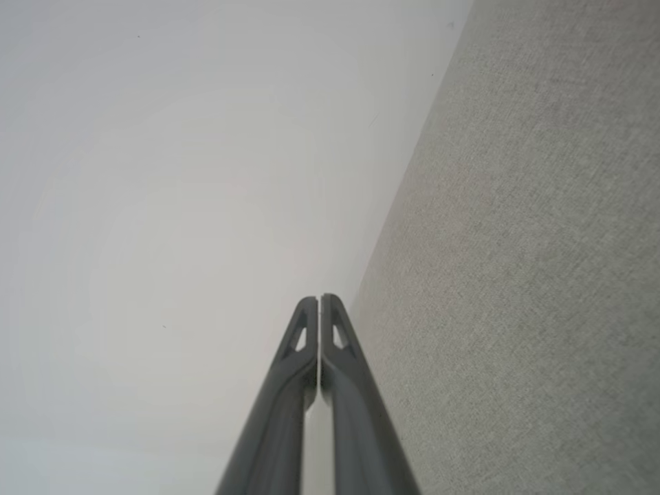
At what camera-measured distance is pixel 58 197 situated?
46.8 cm

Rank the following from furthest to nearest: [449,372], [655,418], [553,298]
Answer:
[449,372], [553,298], [655,418]

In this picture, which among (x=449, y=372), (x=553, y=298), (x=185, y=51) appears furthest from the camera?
(x=185, y=51)

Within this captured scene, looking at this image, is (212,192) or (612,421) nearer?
(612,421)

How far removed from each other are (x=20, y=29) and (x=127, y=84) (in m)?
0.135

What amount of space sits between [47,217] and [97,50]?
253mm

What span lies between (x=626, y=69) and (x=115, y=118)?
52.5 centimetres

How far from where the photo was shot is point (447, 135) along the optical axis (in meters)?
0.297

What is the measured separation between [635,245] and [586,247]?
0.067 feet

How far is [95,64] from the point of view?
1.353ft

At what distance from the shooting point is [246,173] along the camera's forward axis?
50.5 centimetres

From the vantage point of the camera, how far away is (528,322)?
17.7 cm

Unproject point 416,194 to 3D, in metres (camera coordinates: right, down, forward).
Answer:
(0.084, -0.051, 0.332)

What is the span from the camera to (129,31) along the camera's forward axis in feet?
1.345

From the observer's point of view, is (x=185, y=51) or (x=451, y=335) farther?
(x=185, y=51)

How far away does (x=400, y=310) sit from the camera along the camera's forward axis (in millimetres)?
316

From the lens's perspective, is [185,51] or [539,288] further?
[185,51]

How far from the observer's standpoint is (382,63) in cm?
47.1

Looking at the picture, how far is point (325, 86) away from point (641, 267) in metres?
0.432

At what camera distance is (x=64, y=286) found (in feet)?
1.733

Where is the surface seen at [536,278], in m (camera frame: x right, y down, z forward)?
(0.105, 0.016, 0.177)

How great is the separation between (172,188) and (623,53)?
506mm

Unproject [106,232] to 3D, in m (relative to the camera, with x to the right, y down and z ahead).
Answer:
(-0.346, -0.023, 0.505)
